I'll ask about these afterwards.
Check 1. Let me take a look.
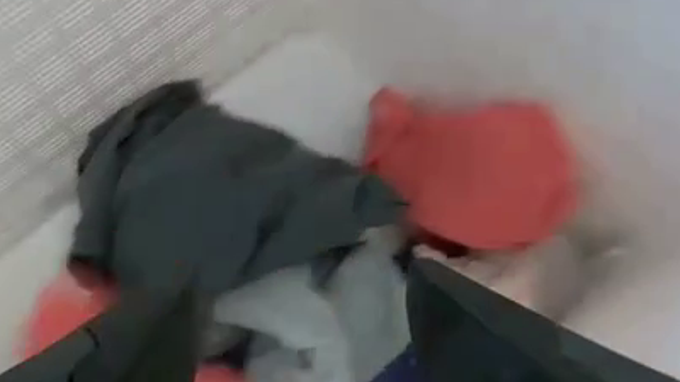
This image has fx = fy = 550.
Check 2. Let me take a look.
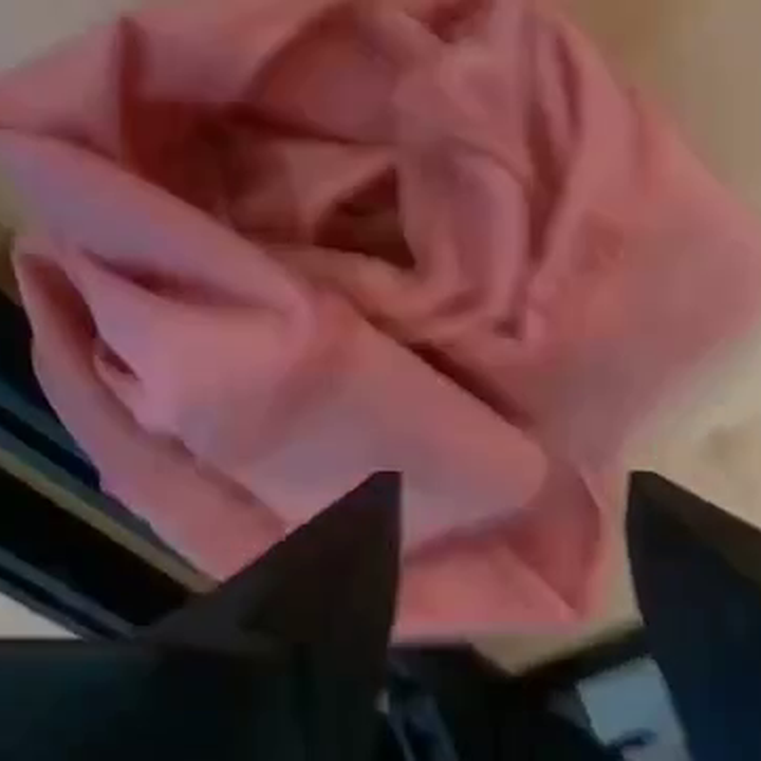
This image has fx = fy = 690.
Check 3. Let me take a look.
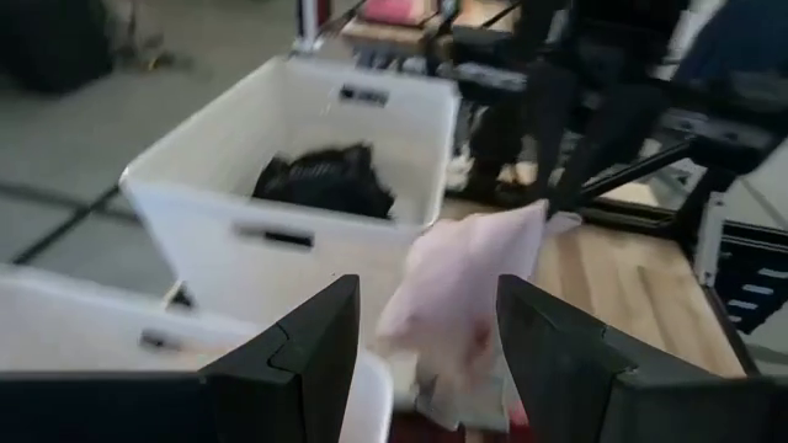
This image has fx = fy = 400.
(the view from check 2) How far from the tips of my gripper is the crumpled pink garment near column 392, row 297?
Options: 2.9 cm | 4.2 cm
4.2 cm

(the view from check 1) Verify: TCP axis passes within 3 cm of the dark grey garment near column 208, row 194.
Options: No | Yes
No

